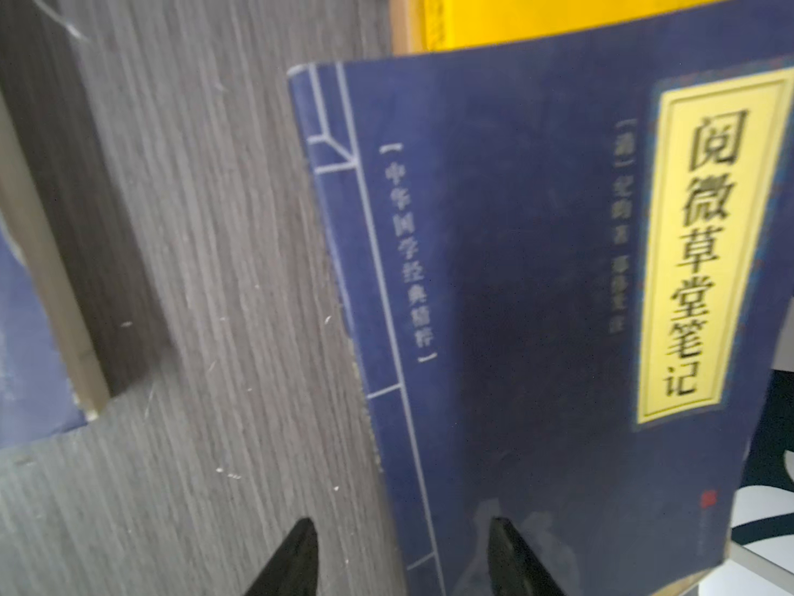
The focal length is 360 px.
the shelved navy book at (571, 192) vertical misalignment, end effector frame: Up by 0.074 m
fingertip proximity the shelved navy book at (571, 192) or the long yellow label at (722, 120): The shelved navy book
